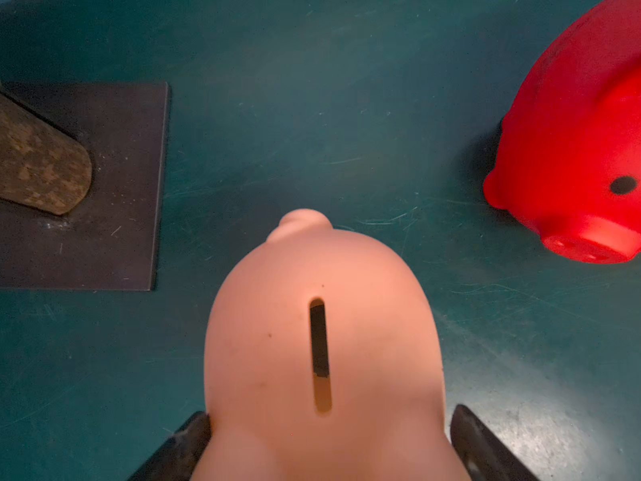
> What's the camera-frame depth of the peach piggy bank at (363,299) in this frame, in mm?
88 millimeters
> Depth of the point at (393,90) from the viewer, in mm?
200 millimeters
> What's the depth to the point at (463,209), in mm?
184 millimeters
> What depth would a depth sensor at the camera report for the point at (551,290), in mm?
173 millimeters
